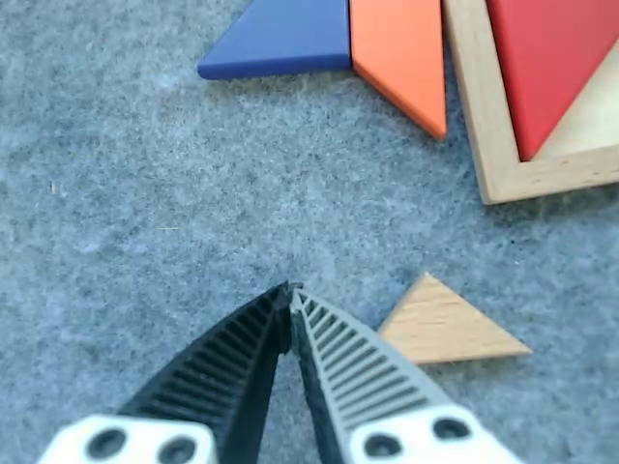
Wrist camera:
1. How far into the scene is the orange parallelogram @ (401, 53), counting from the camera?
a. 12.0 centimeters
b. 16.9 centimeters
a.
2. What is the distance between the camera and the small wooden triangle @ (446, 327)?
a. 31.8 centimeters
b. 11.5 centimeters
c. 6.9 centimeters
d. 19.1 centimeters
b.
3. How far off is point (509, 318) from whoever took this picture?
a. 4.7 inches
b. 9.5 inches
a.
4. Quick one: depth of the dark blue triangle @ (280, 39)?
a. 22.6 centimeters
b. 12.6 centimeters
b.
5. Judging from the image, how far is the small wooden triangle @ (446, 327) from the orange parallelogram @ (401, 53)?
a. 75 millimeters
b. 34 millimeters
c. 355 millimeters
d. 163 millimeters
a.
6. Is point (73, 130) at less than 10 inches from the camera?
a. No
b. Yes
b.
